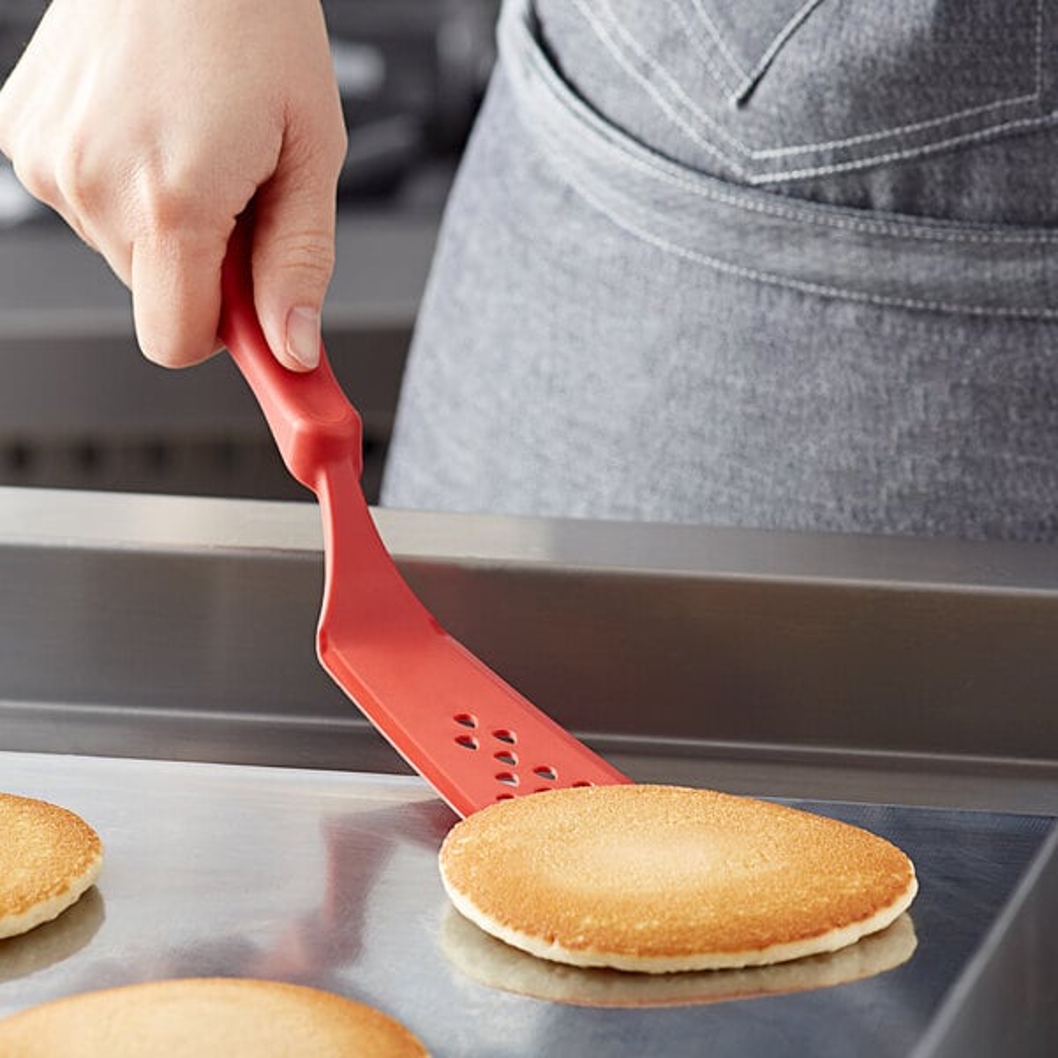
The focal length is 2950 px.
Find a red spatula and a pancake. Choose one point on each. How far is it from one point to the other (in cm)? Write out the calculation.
Red spatula: at (385, 609), depth ≈ 87.1 cm
Pancake: at (669, 877), depth ≈ 76.2 cm
Difference in the image plane ≈ 10.3 cm
Depth difference = 87.1 - 76.2 = 10.9 cm
Distance = √(difference in the image plane² + depth difference²) = √(10.3² + 10.9²) = 15.0 cm
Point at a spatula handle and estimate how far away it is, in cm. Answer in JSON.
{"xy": [281, 388], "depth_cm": 87.4}
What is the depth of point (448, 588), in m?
0.92
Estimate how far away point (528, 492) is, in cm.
110.8
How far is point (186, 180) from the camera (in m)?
0.87
